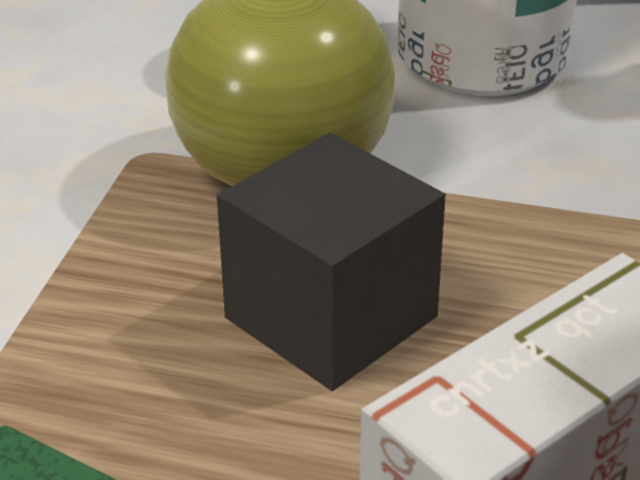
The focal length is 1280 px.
Query: Checking: how far is the block at (331, 257) from my camera right now, in inches? Number only.
Result: 13.5
Query: Compare the surface at (245, 98) with the surface at (617, 433): which one is closer to the camera?
Result: surface at (617, 433)
Query: Now determine: the surface at (326, 275) or the surface at (602, 234), which is farther from the camera?
Result: surface at (602, 234)
